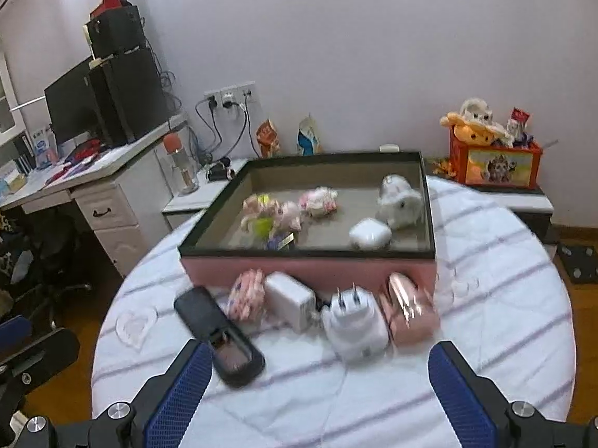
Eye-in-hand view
1. To put the red toy box near (494, 162) dead centre, is aiming the camera a bit more to the left the correct fix?
No
2. If the arm is centered on the white plug adapter and needs to be centered on the black remote, does it move right or left in the camera view?
Left
